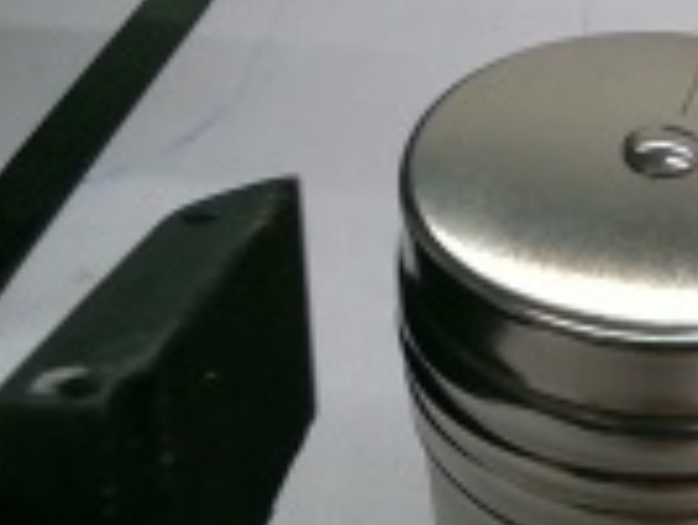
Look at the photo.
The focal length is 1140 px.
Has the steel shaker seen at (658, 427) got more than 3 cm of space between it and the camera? Yes.
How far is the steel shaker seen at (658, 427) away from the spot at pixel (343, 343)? About 11.7 cm.
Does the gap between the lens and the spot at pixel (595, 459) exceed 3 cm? Yes.
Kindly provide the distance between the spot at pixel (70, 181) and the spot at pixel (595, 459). About 17.0 cm.
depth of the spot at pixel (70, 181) About 22.8 cm.
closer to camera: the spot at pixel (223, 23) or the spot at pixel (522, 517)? The spot at pixel (522, 517).
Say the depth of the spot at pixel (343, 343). About 18.6 cm.
